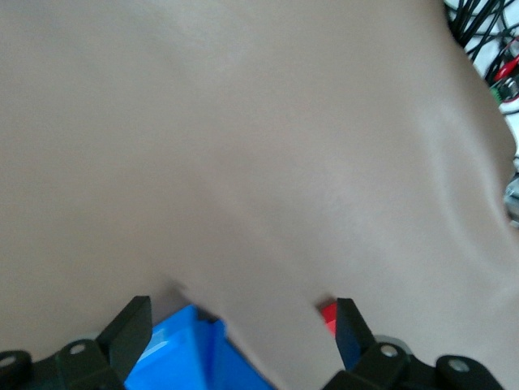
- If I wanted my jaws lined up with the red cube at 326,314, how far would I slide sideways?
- Right 11.8 cm
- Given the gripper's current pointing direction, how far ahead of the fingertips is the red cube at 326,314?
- 34.9 cm
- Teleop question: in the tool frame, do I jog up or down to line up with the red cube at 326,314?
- Down
